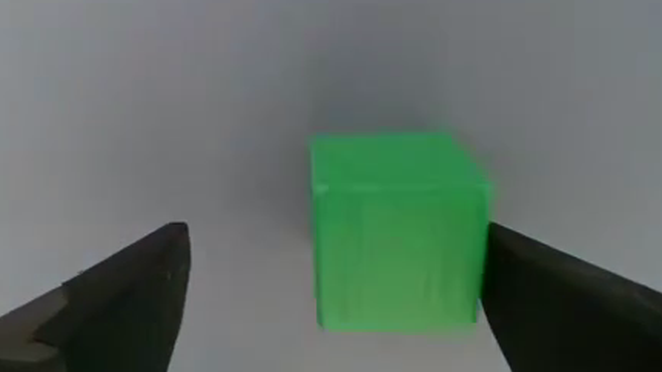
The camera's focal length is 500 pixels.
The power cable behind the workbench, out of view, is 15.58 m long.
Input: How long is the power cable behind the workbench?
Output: The power cable is 15.58 m long.
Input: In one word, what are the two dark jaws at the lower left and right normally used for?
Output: Gripping
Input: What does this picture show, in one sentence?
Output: A bright green cube sits on a plain grey surface between two dark jaws.
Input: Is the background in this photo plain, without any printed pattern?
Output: Yes, the background is plain.
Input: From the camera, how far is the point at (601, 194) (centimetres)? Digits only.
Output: 12.4
